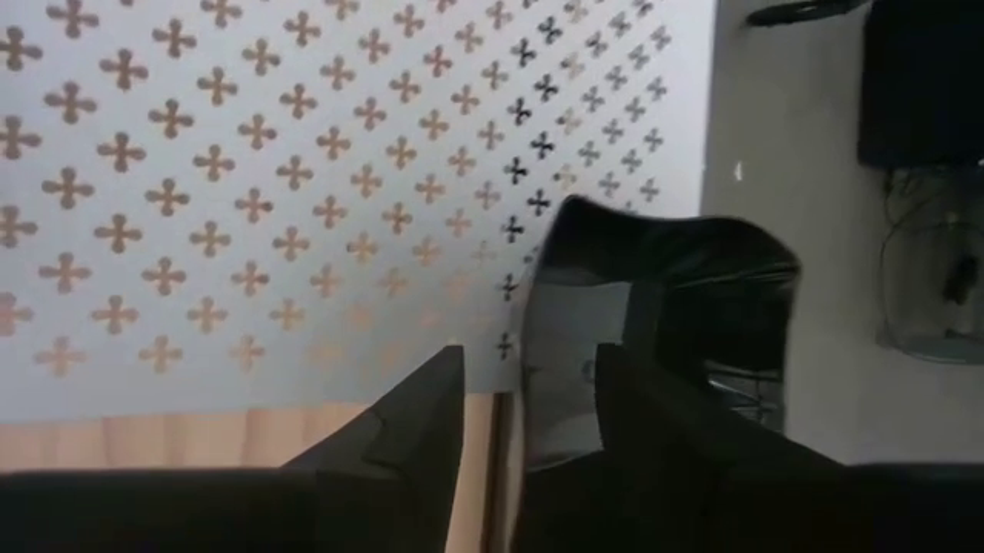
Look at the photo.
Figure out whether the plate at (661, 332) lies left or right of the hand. Right
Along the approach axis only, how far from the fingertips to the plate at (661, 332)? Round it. Approx. 3 centimetres
